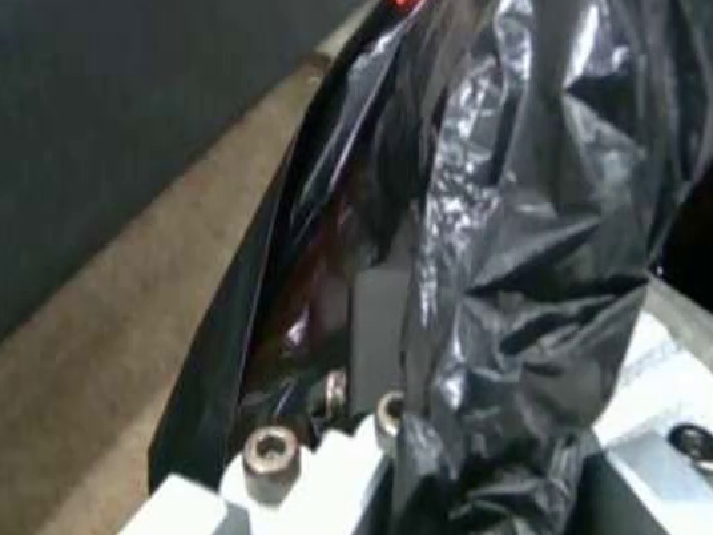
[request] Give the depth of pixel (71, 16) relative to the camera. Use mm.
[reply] 296 mm or so.
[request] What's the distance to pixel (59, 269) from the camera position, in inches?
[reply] Close to 13.8 in.
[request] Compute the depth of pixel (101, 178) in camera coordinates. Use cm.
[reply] Approximately 34.6 cm.
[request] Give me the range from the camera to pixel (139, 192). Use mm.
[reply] Roughly 375 mm from the viewpoint.
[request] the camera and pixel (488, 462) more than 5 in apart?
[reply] No
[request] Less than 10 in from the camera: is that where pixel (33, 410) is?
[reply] No
